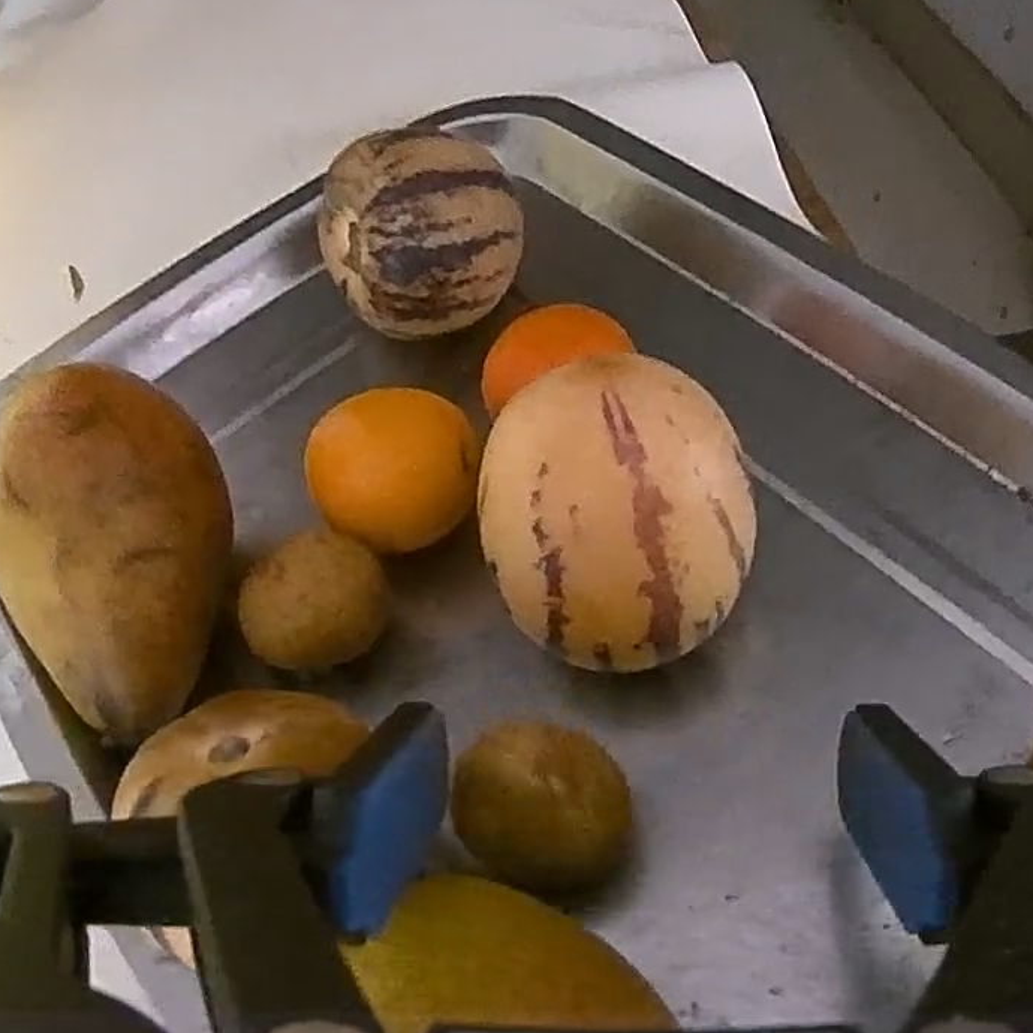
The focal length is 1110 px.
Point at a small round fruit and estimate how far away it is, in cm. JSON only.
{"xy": [394, 457], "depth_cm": 20.7}
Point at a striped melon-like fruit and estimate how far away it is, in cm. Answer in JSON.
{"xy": [419, 220], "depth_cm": 23.3}
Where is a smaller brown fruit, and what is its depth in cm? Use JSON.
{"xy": [536, 795], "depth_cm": 16.4}
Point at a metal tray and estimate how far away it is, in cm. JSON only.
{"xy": [951, 518], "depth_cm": 21.6}
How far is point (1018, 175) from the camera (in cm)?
129.1
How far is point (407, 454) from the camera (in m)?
0.208
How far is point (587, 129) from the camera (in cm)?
29.2
